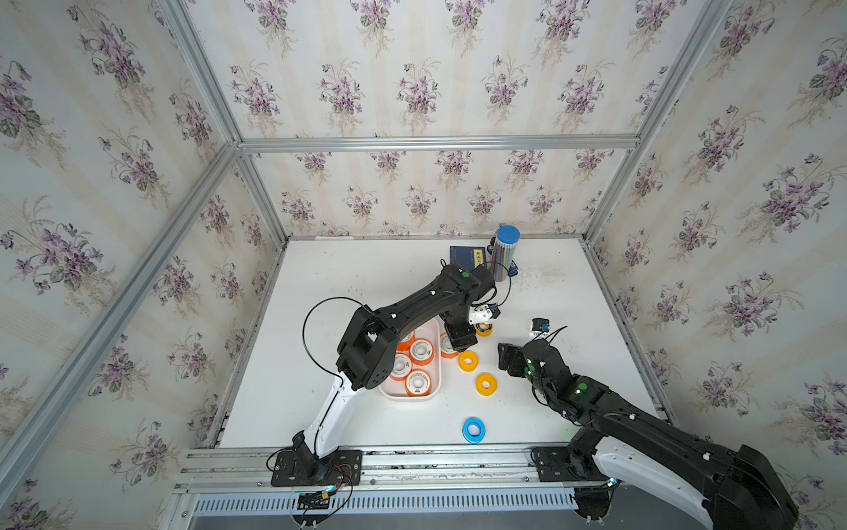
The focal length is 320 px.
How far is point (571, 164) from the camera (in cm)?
105.8
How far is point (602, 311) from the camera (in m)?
1.047
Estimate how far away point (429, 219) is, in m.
1.225
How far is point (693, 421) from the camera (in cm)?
81.3
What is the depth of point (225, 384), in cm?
92.4
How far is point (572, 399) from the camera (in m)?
0.594
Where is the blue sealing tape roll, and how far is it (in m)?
(474, 430), 0.802 m
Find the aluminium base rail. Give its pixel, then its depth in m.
(471, 479), 0.739 m
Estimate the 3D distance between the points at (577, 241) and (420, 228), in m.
0.607
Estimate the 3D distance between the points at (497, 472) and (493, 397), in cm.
17.1
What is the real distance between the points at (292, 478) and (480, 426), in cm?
45.1
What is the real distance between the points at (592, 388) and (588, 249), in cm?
78.8
